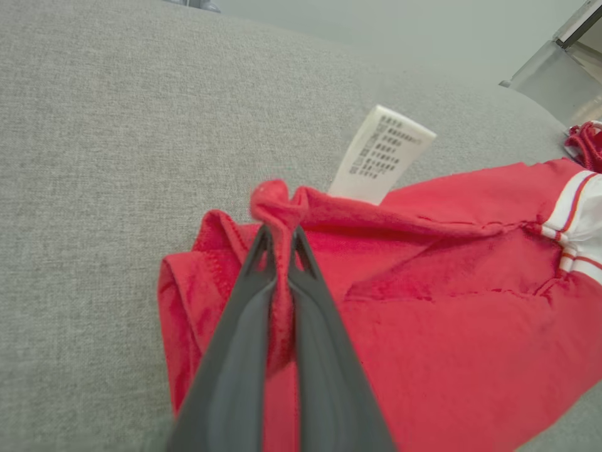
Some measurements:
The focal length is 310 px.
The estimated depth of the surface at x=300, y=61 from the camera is 0.268 metres.
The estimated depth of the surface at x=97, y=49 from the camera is 0.180 metres.
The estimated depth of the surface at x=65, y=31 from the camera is 0.179 metres.
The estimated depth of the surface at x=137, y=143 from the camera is 0.156 metres.
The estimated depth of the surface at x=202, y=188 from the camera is 0.158 metres.
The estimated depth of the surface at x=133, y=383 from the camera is 0.108 metres.
